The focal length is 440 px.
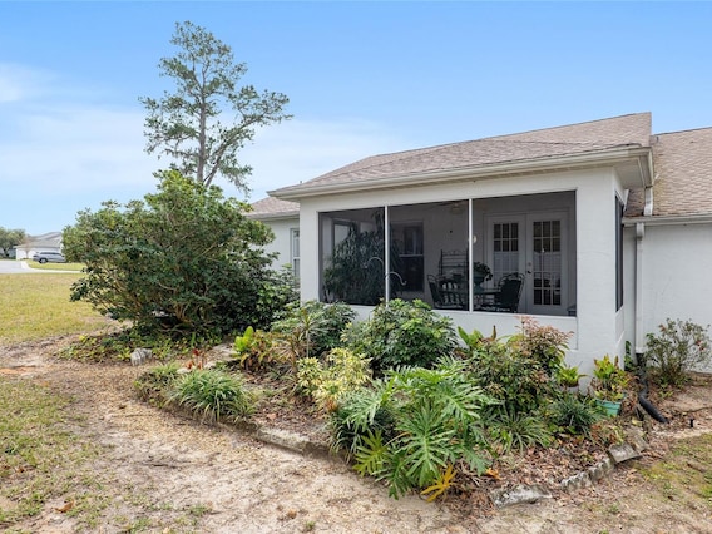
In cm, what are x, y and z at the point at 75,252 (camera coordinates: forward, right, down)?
(857, -533, -27)

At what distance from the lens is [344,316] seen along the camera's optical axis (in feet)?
25.2

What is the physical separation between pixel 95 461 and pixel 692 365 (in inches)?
326

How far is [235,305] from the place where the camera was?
949 cm

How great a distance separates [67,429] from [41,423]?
389 mm

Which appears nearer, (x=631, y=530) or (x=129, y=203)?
(x=631, y=530)

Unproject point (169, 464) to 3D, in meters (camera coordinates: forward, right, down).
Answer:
(4.02, -1.67, 1.78)

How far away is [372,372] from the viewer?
19.6ft

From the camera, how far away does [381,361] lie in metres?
5.97

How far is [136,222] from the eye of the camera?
8.44 metres

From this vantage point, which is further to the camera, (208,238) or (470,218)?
(208,238)

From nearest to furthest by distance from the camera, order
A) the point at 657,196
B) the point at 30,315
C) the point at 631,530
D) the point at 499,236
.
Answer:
1. the point at 631,530
2. the point at 657,196
3. the point at 499,236
4. the point at 30,315

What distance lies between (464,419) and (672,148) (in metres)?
10.2

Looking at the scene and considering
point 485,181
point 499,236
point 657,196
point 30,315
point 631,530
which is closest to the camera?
point 631,530

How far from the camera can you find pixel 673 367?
6.60m

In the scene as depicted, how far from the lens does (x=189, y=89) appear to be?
19.3m

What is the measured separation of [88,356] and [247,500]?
6438mm

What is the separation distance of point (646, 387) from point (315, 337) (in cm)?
493

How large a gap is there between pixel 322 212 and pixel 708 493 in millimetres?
6634

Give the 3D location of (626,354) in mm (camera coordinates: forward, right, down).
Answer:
(7441, 4695, 1514)

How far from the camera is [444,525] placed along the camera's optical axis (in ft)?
9.98

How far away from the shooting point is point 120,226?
8583mm
